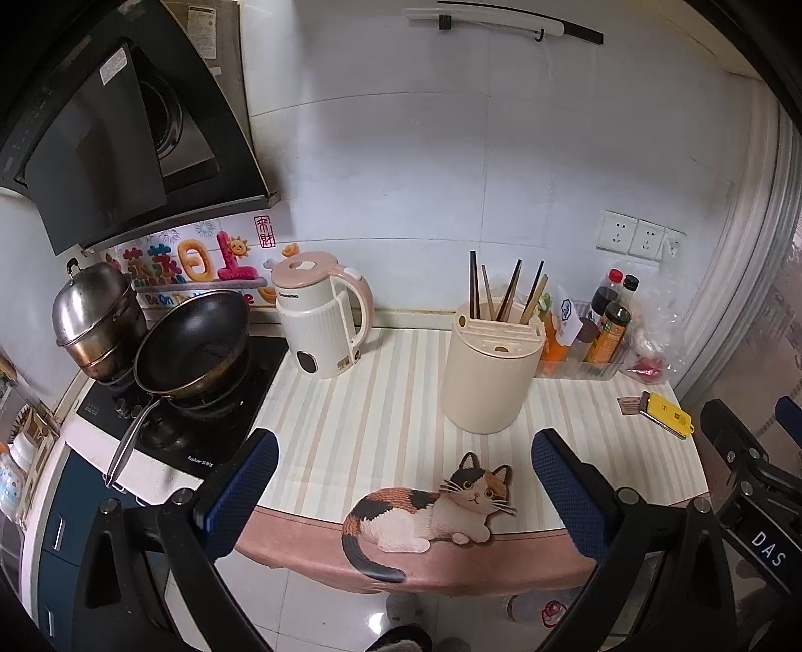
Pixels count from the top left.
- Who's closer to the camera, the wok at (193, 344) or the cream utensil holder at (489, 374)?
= cream utensil holder
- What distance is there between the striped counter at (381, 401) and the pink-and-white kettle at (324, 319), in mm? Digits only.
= 197
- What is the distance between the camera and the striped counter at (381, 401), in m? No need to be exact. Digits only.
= 0.60
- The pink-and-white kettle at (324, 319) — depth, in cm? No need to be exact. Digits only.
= 56
